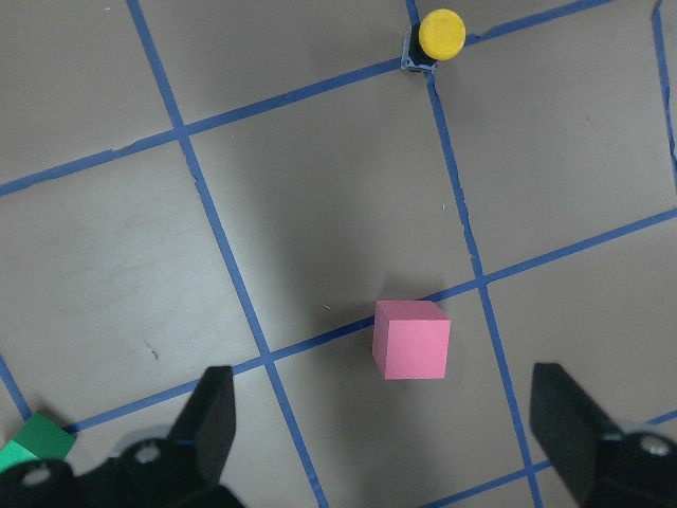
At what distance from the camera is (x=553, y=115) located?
499 mm

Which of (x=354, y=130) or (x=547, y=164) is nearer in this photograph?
(x=354, y=130)

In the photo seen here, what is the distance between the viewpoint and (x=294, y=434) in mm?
531

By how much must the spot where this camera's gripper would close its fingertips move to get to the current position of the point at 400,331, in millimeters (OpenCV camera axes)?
(38, 35, 298)

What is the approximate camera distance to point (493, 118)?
0.491m

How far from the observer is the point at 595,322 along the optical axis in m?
0.556

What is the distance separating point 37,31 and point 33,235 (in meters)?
0.177

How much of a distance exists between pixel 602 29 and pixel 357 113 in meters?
0.260

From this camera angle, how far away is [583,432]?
111 millimetres

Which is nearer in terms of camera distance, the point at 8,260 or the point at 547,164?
the point at 8,260

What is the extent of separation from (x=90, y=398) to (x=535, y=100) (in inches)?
21.01

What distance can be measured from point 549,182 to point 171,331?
412mm

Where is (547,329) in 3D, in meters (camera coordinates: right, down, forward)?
(0.223, 0.086, 0.549)

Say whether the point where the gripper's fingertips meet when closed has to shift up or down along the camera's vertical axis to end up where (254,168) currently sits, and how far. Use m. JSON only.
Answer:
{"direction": "up", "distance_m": 0.117}

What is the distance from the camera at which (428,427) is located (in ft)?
1.814

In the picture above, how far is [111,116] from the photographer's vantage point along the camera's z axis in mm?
439

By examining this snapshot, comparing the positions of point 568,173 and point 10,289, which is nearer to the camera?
point 10,289

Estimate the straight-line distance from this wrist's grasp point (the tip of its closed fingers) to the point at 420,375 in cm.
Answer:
32.5

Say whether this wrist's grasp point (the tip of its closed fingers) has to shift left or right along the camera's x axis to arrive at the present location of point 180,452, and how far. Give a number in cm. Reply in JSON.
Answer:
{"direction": "left", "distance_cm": 4.6}

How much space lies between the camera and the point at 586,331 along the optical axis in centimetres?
55.7

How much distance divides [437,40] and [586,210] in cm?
25.8

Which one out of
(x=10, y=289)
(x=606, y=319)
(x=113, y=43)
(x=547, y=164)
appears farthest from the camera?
(x=606, y=319)

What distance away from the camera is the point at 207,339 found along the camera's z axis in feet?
1.626

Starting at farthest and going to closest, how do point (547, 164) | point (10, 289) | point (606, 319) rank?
point (606, 319) → point (547, 164) → point (10, 289)

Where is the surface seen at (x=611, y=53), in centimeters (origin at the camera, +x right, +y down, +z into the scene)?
(26.6, -20.0, 49.5)

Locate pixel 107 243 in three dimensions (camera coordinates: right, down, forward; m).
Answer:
(-0.224, -0.008, 0.462)

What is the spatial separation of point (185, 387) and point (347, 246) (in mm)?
219
